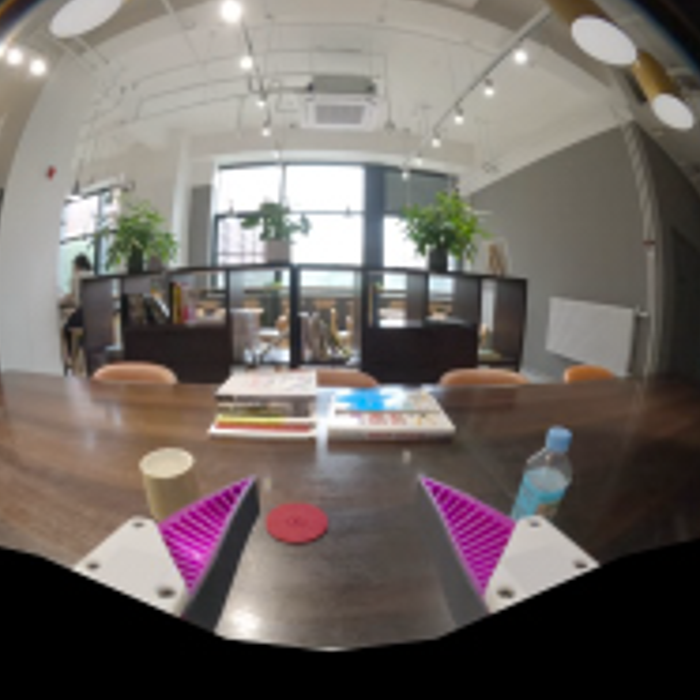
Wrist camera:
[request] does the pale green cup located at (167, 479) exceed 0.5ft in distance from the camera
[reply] yes
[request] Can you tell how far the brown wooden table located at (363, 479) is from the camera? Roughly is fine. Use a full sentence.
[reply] The brown wooden table located at (363, 479) appears at a camera distance of 2ft.
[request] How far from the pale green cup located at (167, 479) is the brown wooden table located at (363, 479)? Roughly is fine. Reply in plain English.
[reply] Straight-line distance, the brown wooden table located at (363, 479) to the pale green cup located at (167, 479): 1ft.
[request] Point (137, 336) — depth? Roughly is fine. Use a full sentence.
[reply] The camera depth at point (137, 336) is 6ft.
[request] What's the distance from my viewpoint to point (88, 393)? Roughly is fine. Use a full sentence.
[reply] The photo places point (88, 393) at a depth of 3ft.
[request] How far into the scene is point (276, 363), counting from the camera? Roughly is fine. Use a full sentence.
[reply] Relative to the camera, point (276, 363) sits at a depth of 6ft.
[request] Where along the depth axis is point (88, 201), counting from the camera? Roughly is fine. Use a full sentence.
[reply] Point (88, 201) appears at a camera distance of 16ft.
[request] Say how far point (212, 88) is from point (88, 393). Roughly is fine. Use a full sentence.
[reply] The actual distance between point (212, 88) and point (88, 393) is close to 16ft.
